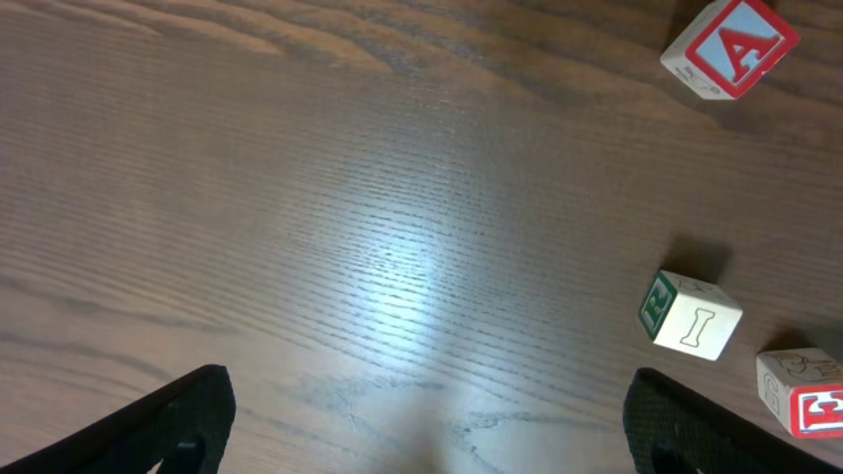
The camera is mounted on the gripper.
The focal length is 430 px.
Question: With the gripper at the image centre, which of its sides is less likely to bump the cube at 689,315, left or right?
Answer: left

Question: If I nudge the red-and-white block at 735,40 horizontally to decrease its separation from the gripper, does it move left or right?
Answer: left

Question: If a hand at the photo's centre retreats from the cube at 689,315, does it go right or left?
Answer: left

